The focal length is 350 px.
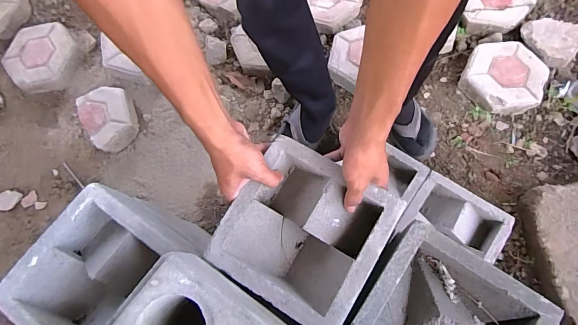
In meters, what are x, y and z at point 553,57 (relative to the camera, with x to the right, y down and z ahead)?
(0.707, -0.280, 0.891)

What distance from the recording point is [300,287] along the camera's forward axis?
1.570 ft

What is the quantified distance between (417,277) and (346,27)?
31.95 inches

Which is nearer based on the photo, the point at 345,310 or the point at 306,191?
the point at 345,310

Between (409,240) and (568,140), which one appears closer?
(409,240)

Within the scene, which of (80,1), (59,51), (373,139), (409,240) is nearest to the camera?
(80,1)

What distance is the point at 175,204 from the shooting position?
3.048 ft

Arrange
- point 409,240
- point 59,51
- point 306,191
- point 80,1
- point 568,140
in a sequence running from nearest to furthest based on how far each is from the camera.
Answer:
point 80,1
point 409,240
point 306,191
point 568,140
point 59,51

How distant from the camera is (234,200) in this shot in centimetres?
48.8

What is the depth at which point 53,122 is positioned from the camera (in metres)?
1.066

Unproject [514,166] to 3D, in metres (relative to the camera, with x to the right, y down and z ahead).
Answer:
(0.568, 0.011, 0.849)

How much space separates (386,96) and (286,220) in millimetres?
235

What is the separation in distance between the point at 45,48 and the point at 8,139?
0.281m

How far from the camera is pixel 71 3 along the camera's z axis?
1.155 metres

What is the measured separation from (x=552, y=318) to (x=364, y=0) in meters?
1.000

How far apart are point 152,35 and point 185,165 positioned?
2.163 feet

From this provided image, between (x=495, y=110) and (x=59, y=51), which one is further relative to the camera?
(x=59, y=51)

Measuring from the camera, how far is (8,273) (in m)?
0.506

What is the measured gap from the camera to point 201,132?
0.410 m

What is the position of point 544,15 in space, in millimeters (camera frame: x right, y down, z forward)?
(754, -434, 985)

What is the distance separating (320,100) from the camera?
0.826m

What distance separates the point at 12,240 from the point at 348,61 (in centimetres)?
99.0

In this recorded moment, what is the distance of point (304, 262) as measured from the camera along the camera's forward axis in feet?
1.635
